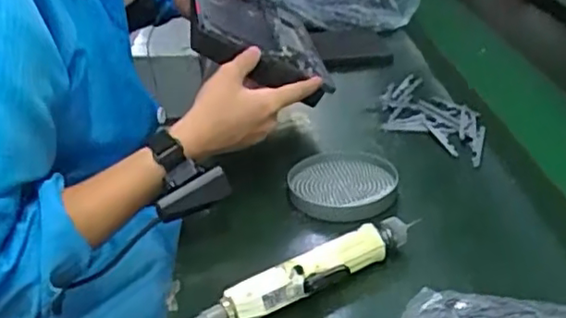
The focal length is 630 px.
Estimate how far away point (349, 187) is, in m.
0.656
